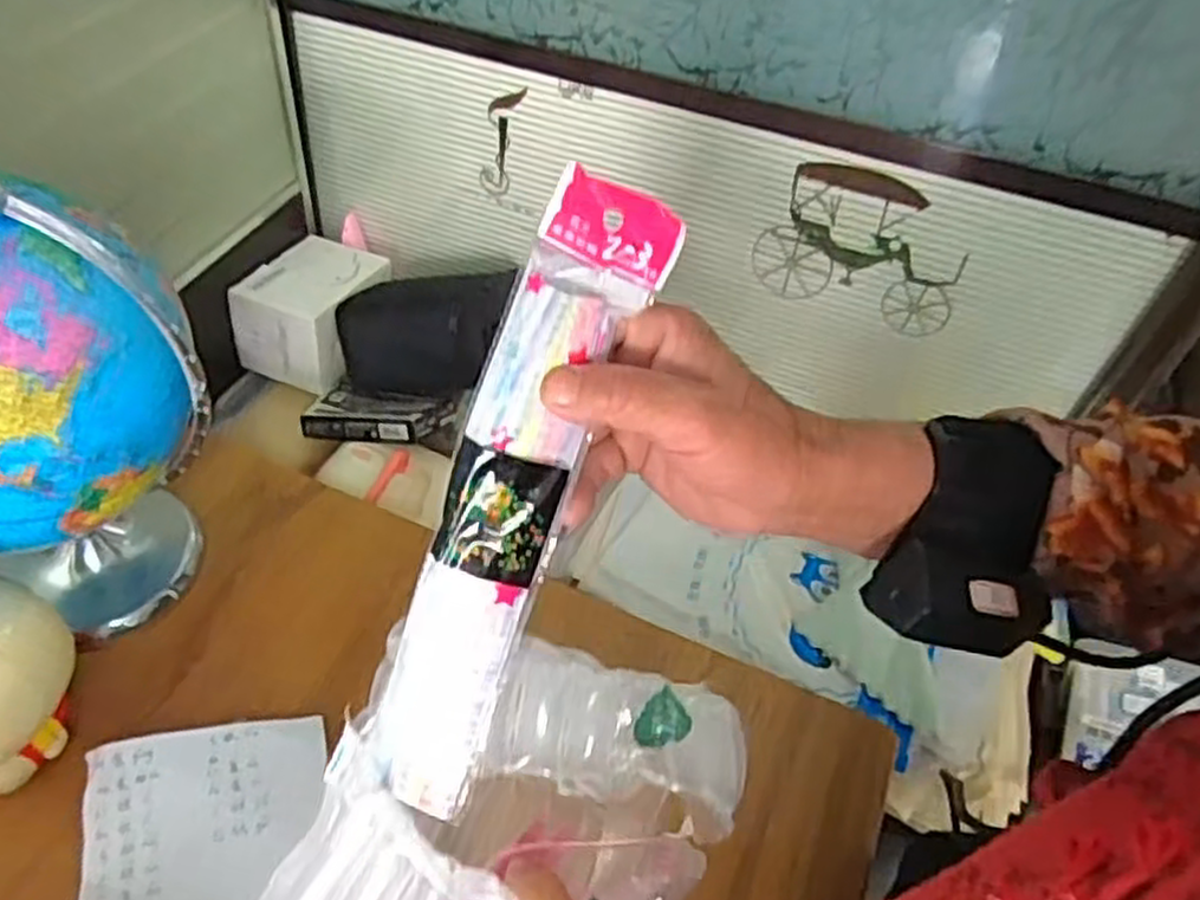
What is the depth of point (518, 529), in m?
0.33
